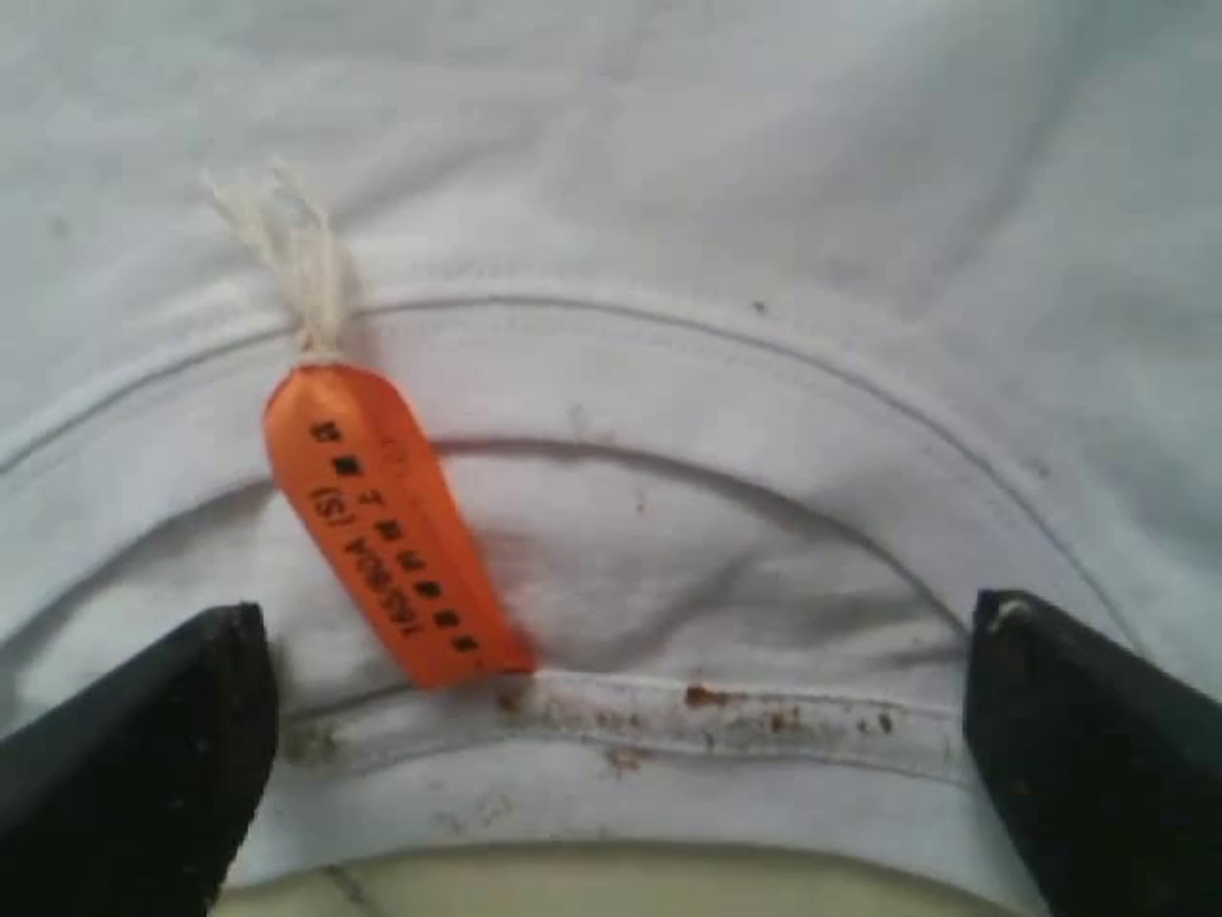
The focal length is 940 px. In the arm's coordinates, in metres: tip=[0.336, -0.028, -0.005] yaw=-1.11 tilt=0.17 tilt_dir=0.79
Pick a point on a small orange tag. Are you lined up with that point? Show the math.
Small orange tag: at (354, 463)
Spot straight below the gripper: (623, 633)
Gap right in the picture ≈ -0.032 m
Gap up in the picture ≈ 0.028 m
Picture right, in the arm's axes = (cos(yaw), sin(yaw)) = (cos(-1.11), sin(-1.11)) = (0.445, -0.896)
Picture up, in the arm's axes = (-sin(yaw), cos(yaw)) = (0.896, 0.445)
Move = gap right × picture right + gap up × picture up = -0.032 × (0.445, -0.896) + 0.028 × (0.896, 0.445) = (0.011, 0.041) m
Target = tip + move = (0.336, -0.028) + (0.011, 0.041) = (0.347, 0.013) m
Distance to move = √(0.011² + 0.041²) = 0.042 m
Lined up (within 0.02 m)? 0.042 ≥ 0.02, so no
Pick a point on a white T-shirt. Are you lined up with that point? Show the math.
White T-shirt: at (795, 319)
Spot straight below the gripper: (623, 633)
Gap right in the picture ≈ 0.021 m
Gap up in the picture ≈ 0.043 m
Picture right, in the arm's axes = (cos(yaw), sin(yaw)) = (cos(-1.11), sin(-1.11)) = (0.445, -0.896)
Picture up, in the arm's axes = (-sin(yaw), cos(yaw)) = (0.896, 0.445)
Move = gap right × picture right + gap up × picture up = 0.021 × (0.445, -0.896) + 0.043 × (0.896, 0.445) = (0.048, 0.000) m
Target = tip + move = (0.336, -0.028) + (0.048, 0.000) = (0.384, -0.028) m
Distance to move = √(0.048² + 0.000²) = 0.048 m
Lined up (within 0.02 m)? 0.048 ≥ 0.02, so no
